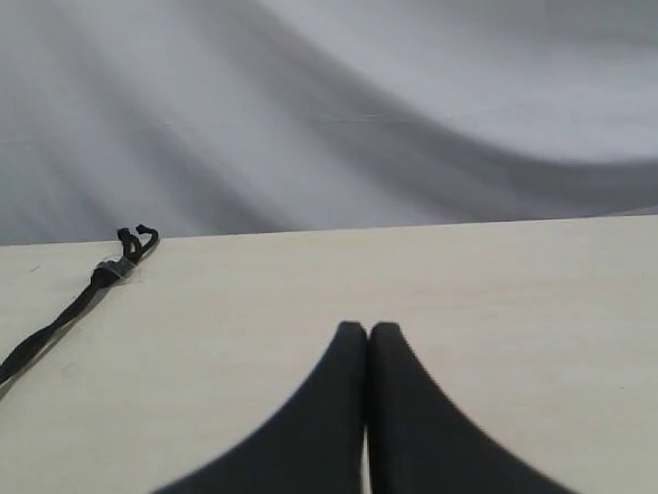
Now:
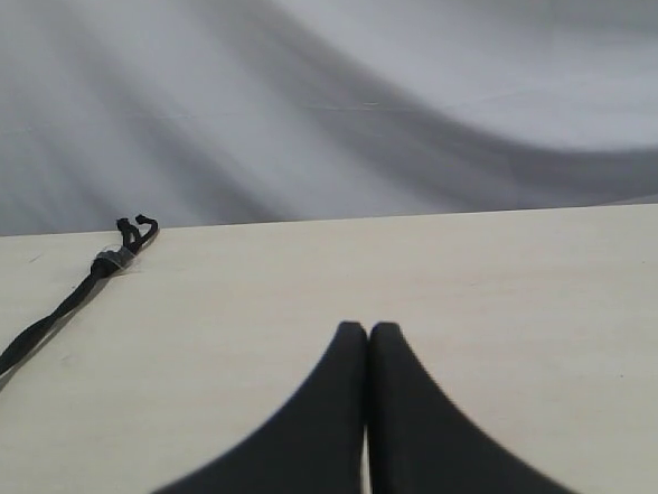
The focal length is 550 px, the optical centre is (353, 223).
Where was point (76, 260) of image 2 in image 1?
[76, 270]
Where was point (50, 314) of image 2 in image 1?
[50, 324]
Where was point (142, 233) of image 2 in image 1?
[143, 243]
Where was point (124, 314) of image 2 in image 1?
[125, 323]
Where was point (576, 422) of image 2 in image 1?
[580, 433]
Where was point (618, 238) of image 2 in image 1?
[619, 248]
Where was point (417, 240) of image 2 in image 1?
[419, 250]
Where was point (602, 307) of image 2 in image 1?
[604, 318]
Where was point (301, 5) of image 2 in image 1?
[303, 17]
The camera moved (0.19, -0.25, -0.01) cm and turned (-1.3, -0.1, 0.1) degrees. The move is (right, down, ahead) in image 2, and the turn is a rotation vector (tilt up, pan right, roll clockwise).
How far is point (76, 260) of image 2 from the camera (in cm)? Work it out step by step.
Match in image 1: (76, 270)
Lens distortion: small
Corrected for the turn = (76, 270) rotated by (1.3, 0.1, -0.1) degrees = (78, 258)
Parallax in x = 78 - 76 = 2 px, too small to triangulate
Estimated depth ~ 66.2 cm
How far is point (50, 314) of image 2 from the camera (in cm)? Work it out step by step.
Match in image 1: (50, 324)
Lens distortion: small
Corrected for the turn = (50, 324) rotated by (1.3, 0.1, -0.1) degrees = (53, 312)
Parallax in x = 53 - 50 = 3 px, too small to triangulate
Estimated depth ~ 55.4 cm
